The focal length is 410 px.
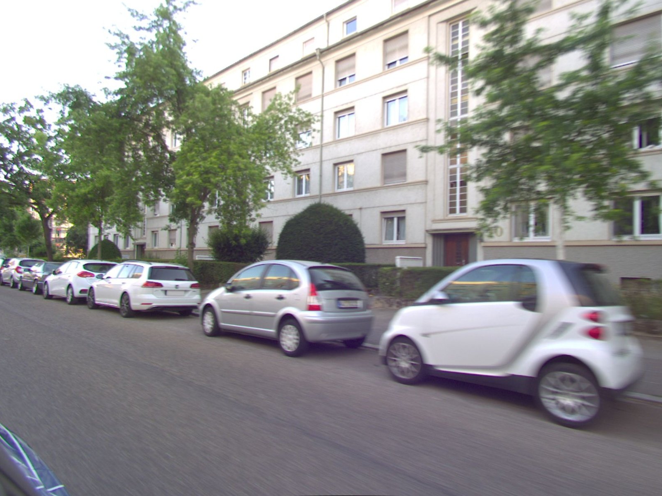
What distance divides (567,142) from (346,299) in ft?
16.2

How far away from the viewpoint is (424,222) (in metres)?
19.7

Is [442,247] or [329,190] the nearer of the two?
[442,247]

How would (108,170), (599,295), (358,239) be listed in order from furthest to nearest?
1. (108,170)
2. (358,239)
3. (599,295)

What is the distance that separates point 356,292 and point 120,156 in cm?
1335

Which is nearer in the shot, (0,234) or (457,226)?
(457,226)

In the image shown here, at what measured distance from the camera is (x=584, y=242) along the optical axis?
48.8 ft

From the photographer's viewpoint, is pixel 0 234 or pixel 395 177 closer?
pixel 395 177

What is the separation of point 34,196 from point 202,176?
2551 cm

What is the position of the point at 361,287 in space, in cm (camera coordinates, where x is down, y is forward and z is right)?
(65, 707, 53)

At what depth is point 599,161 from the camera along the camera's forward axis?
752 cm

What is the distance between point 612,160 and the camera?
760cm

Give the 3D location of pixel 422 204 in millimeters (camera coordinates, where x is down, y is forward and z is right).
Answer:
(-2067, 19877, 4454)

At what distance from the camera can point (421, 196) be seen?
65.2ft

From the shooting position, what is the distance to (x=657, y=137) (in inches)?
288

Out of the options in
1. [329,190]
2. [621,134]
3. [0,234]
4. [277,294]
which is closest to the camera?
[277,294]

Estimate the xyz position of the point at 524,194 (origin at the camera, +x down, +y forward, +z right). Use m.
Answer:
(-1.24, 9.72, 4.65)

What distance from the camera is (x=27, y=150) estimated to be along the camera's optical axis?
3277 cm

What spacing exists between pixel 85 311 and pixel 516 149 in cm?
1216

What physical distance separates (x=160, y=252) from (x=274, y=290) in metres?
36.0

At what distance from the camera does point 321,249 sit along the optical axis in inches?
643

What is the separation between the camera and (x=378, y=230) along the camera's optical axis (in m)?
21.7

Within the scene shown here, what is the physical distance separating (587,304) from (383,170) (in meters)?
18.7
